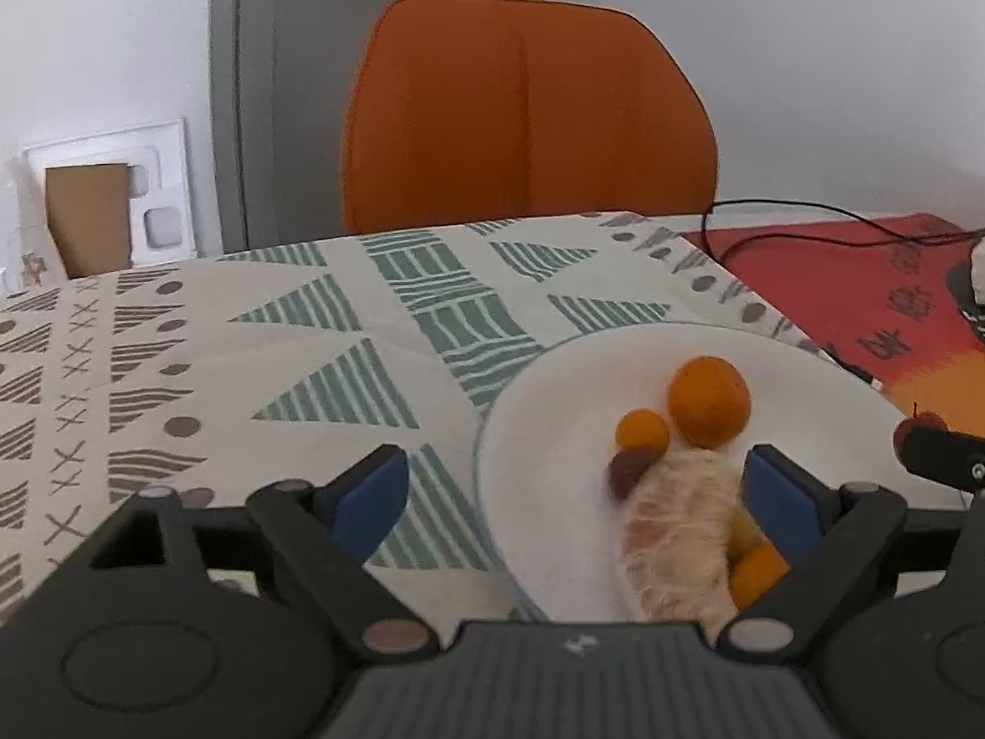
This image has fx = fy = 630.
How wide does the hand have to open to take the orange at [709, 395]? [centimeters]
3.7 cm
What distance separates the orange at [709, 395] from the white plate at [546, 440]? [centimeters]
7.6 cm
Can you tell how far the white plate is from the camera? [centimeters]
24.7 cm
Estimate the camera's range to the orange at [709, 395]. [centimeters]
27.0 cm
